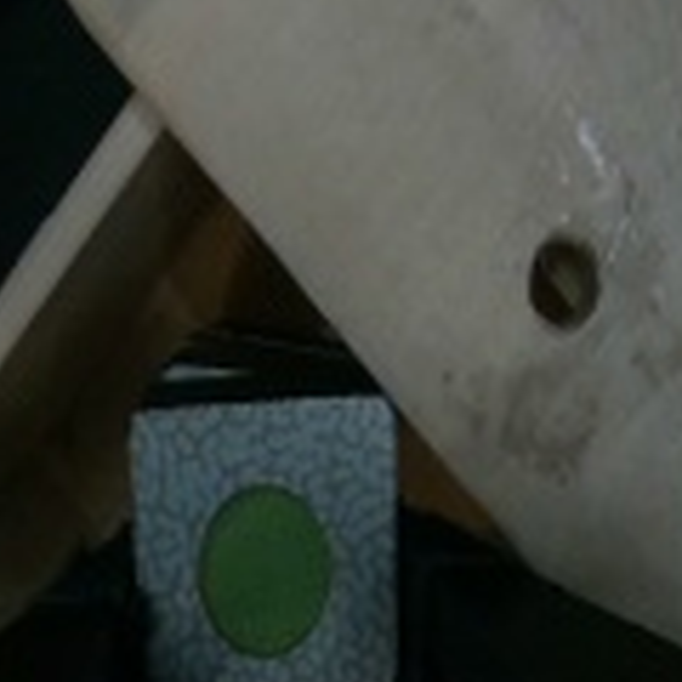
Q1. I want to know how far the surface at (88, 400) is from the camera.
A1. 238mm

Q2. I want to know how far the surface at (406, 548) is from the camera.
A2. 126mm

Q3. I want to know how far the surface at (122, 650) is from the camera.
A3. 105mm

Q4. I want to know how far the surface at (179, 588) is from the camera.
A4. 116mm

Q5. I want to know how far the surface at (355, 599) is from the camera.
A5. 121mm

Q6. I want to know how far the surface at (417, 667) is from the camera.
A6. 120mm

